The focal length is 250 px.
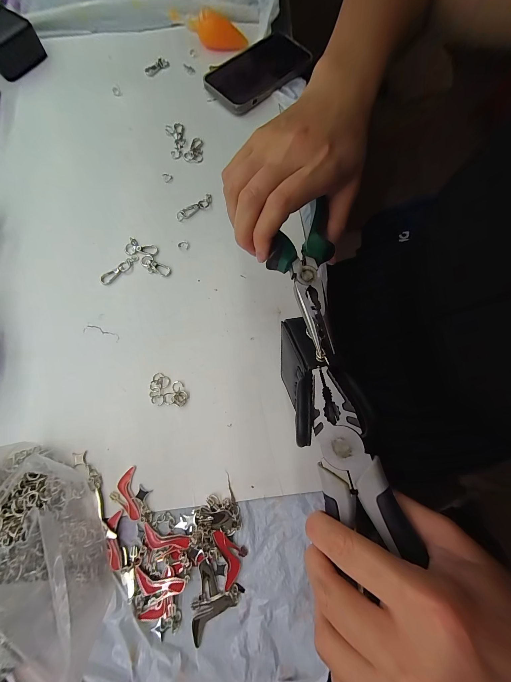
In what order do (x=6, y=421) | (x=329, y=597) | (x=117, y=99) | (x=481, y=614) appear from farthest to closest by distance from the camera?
(x=117, y=99) > (x=6, y=421) > (x=329, y=597) > (x=481, y=614)

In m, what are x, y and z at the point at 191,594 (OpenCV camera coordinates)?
(-0.058, 0.228, 0.207)

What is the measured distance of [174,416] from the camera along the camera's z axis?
25.2cm

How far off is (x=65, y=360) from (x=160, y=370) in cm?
10.6

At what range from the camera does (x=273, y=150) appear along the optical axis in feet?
0.576

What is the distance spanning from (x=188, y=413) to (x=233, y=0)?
0.642m

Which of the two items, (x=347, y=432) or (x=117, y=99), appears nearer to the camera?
(x=347, y=432)

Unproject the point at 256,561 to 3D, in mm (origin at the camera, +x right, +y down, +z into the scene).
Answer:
(0, 204, 217)

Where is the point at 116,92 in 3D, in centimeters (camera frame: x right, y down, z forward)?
(-20.5, -36.0, 37.7)

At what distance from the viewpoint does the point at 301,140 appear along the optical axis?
169 mm

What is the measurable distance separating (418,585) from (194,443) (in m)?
0.196

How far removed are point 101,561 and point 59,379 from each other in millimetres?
181

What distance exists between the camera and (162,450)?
24.2cm

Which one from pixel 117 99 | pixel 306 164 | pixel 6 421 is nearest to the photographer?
pixel 306 164

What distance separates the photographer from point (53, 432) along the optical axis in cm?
24.0

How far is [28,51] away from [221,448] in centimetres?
62.1

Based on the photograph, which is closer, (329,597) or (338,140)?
(329,597)

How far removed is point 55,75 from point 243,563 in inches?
27.33

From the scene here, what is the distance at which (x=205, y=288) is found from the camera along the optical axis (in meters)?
0.295

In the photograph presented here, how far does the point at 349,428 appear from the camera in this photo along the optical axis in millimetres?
153

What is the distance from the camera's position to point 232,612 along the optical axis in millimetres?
204

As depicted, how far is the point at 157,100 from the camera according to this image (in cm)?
37.6

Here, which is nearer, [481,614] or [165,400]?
[481,614]
